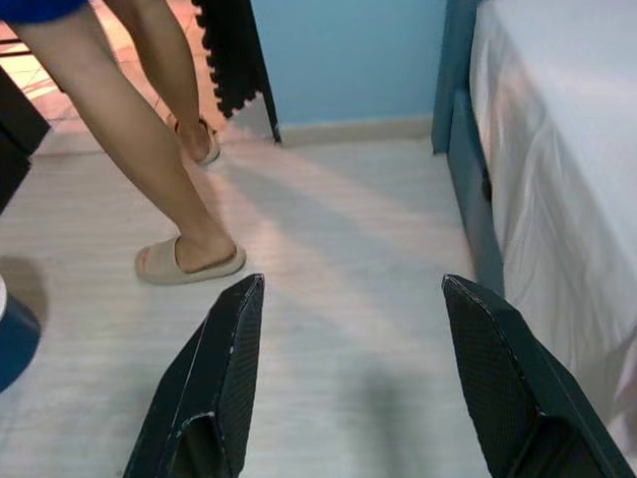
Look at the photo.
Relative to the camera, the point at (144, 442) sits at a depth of 6.3 centimeters.
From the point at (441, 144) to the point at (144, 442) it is 110.1 centimeters.
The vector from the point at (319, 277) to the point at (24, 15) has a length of 66.4 centimeters.
